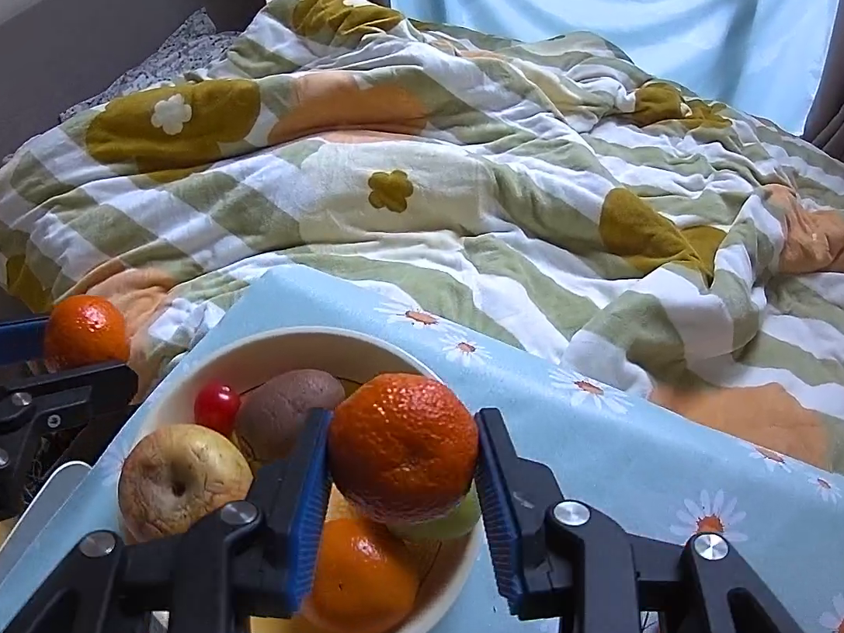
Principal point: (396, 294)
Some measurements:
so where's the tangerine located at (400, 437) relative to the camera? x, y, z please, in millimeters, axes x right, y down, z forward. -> (0, 29, 100)
